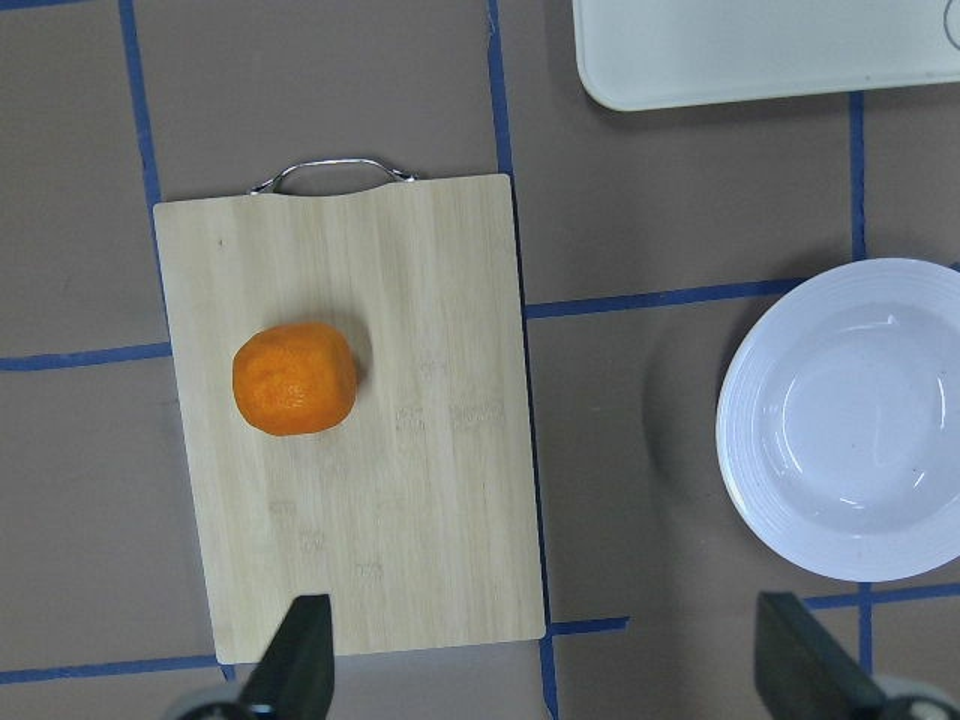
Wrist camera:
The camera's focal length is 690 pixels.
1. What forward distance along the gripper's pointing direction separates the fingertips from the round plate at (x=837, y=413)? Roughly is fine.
34 centimetres
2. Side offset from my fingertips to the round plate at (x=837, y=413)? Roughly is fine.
24 centimetres to the right
